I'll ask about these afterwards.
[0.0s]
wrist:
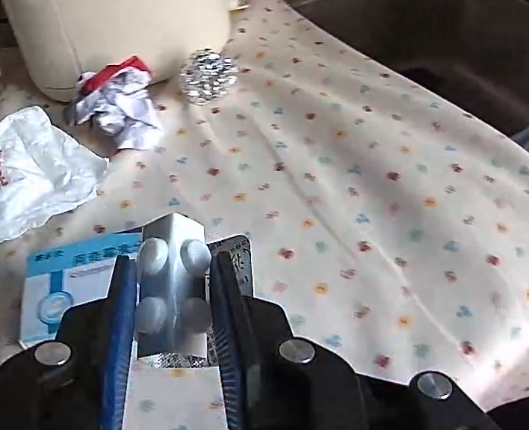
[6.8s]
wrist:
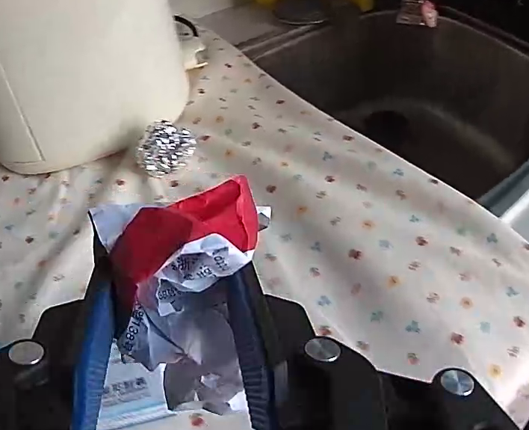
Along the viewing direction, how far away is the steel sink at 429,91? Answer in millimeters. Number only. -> 596
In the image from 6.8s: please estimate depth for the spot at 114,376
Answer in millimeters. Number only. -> 227
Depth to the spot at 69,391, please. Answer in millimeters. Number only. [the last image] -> 68
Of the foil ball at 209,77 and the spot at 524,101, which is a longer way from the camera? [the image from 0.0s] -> spot at 524,101
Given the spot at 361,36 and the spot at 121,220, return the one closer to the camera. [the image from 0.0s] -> spot at 121,220
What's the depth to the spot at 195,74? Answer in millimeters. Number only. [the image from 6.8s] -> 457
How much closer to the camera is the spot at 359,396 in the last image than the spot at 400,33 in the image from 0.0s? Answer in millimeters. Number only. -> 532
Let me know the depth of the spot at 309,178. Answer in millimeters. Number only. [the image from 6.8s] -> 343
